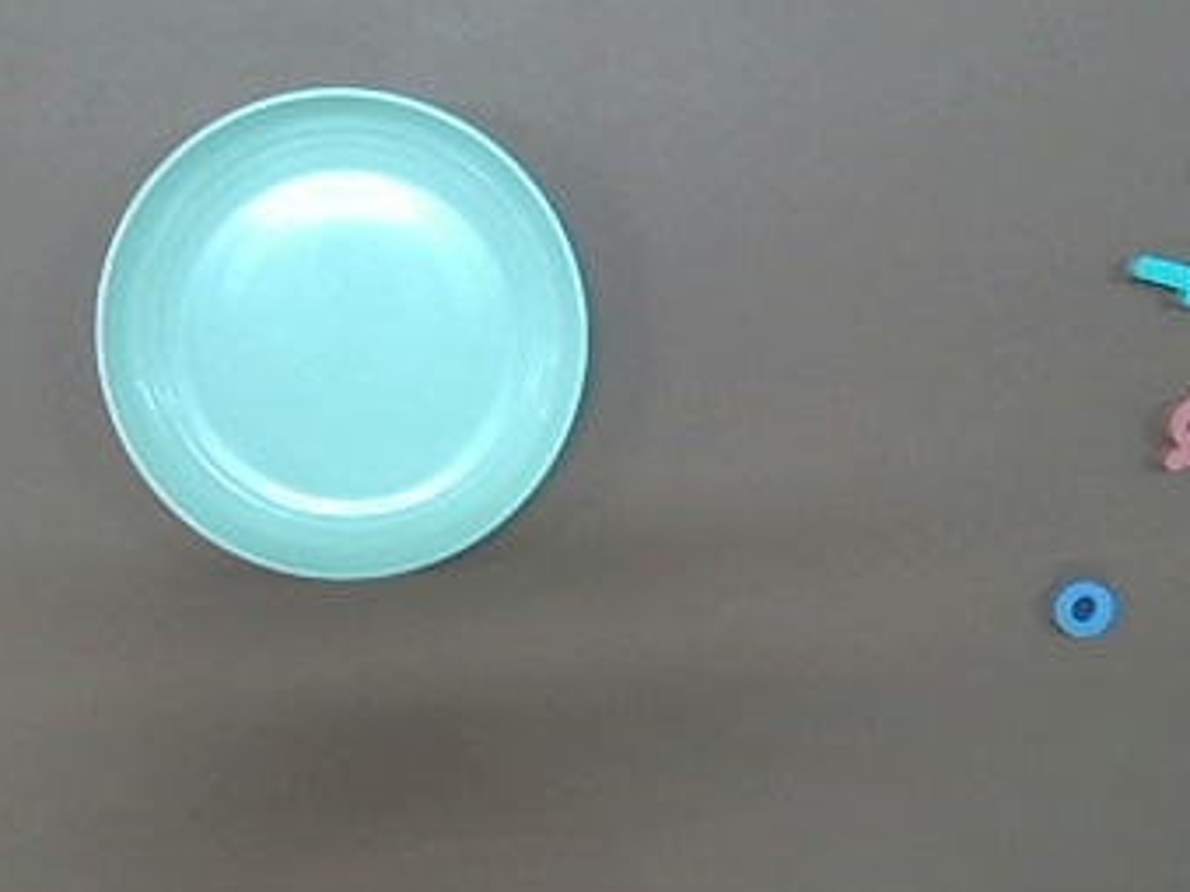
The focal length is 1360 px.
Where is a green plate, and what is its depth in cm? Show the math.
Location: (337, 334)
Endpoints: (96, 334), (589, 334)
Size in pixels = 589 - 96 = 493 px
True size ≈ 19.8 cm
Depth = focal length × true size / size in pixels = 1360 × 19.8 / 493 = 54.6 cm
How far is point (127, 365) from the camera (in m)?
0.552
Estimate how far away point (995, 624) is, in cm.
58.5
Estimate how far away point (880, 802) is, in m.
0.598
